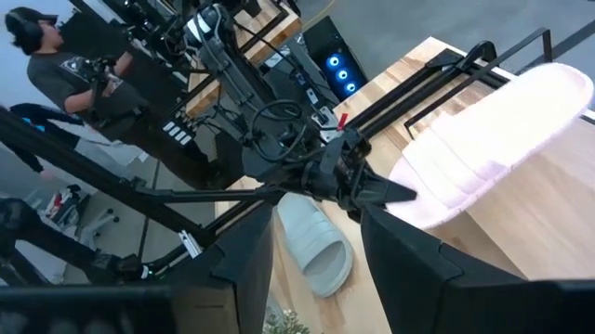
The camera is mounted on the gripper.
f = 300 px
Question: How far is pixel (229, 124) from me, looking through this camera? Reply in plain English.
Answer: Pixel (229, 124) lies at roughly 1.76 m from the camera.

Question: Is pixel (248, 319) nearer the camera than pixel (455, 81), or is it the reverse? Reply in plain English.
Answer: In the depth comparison of pixel (248, 319) and pixel (455, 81), the closer one is pixel (248, 319).

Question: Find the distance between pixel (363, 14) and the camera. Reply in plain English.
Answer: Seen from the camera, pixel (363, 14) lies at a depth of 2.89 m.

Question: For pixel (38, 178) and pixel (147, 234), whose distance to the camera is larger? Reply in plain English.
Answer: As for pixel (38, 178) and pixel (147, 234), the farther away is pixel (38, 178).

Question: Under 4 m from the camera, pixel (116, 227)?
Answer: Yes.

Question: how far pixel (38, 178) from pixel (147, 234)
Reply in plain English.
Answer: The distance from pixel (38, 178) to pixel (147, 234) is 1.74 m.

